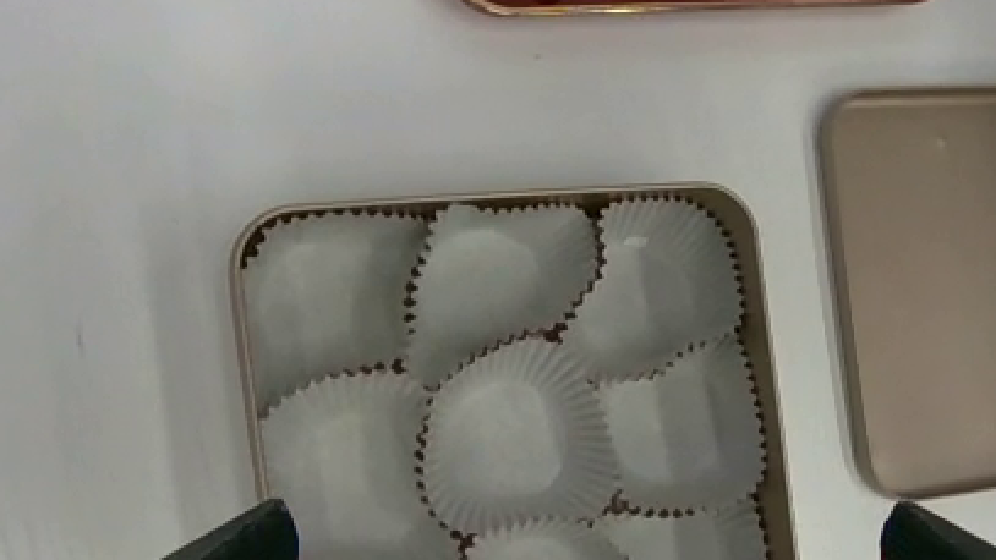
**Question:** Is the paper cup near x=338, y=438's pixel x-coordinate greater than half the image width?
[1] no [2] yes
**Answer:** 1

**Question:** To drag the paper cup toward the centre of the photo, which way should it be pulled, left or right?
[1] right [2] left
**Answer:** 1

